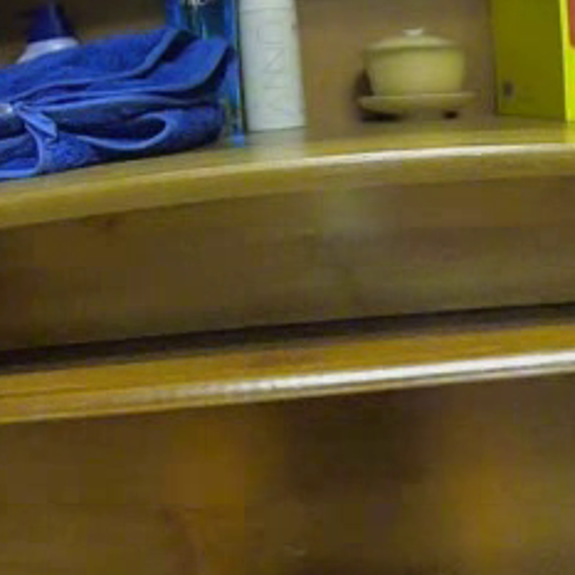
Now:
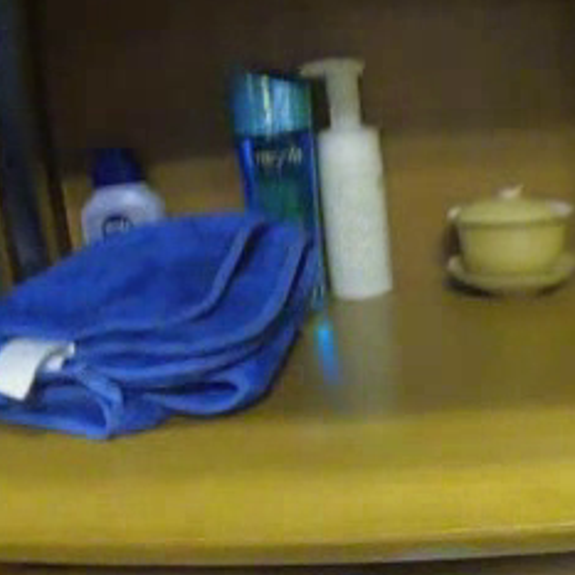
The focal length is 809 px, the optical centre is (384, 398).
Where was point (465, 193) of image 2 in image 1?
[372, 37]
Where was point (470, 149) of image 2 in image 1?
[376, 6]
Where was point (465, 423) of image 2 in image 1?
[373, 139]
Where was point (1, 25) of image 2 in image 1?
out of view
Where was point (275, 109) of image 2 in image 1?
out of view
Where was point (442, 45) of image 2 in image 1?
out of view
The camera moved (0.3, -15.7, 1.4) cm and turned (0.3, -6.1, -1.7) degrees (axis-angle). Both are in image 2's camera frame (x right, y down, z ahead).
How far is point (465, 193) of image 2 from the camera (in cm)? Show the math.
Same point in image 1: (372, 37)
Lens distortion: too large to triangulate
Depth ≈ 62.7 cm
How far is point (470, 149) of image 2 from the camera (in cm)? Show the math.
Same point in image 1: (376, 6)
Lens distortion: too large to triangulate
Depth ≈ 61.3 cm
